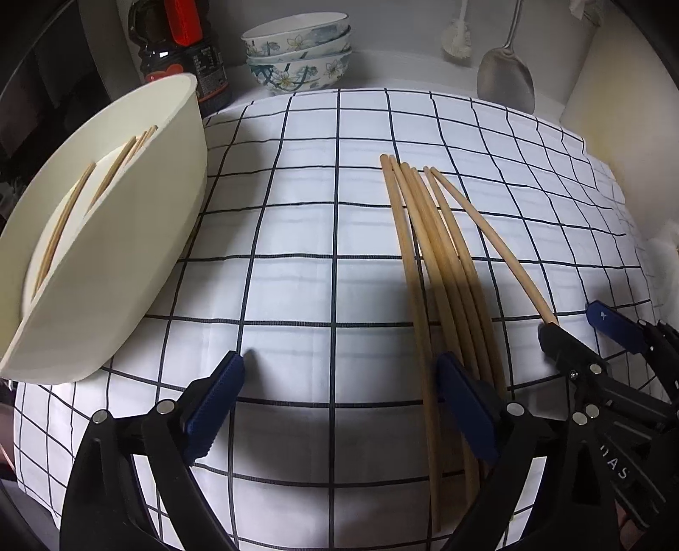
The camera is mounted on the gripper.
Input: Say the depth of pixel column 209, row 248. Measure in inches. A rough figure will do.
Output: Close to 6 in.
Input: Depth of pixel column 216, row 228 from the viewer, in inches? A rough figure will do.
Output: Its depth is about 6 in.
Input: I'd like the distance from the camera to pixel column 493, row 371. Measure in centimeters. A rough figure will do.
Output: The camera is 11 cm from pixel column 493, row 371.
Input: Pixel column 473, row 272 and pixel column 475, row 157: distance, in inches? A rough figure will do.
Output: About 5 in, straight-line.
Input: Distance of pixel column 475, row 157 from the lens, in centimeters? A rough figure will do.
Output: Depth: 19 cm.
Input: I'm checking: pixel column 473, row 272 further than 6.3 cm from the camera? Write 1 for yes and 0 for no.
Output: 1
